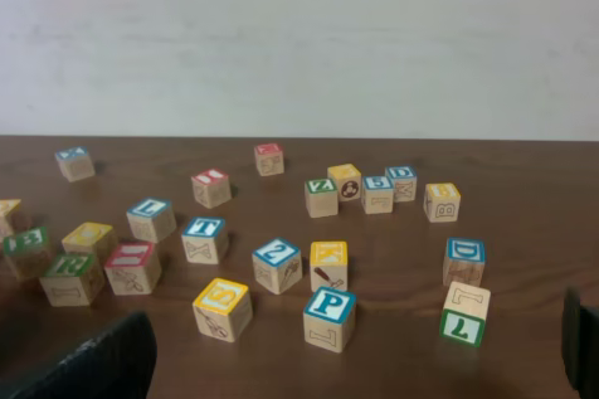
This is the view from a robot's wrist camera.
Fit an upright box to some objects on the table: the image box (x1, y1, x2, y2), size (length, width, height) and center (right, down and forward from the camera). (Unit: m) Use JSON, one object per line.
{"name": "wooden alphabet block", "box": [303, 287, 356, 352], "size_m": [0.032, 0.030, 0.033], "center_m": [0.024, 0.089, 0.298]}
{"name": "wooden alphabet block", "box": [193, 278, 253, 342], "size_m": [0.032, 0.029, 0.033], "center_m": [-0.054, 0.084, 0.313]}
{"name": "wooden alphabet block", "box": [440, 282, 491, 347], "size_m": [0.030, 0.028, 0.032], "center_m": [0.123, 0.087, 0.293]}
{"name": "wooden alphabet block", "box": [253, 238, 302, 295], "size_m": [0.030, 0.030, 0.033], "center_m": [-0.018, 0.059, 0.351]}

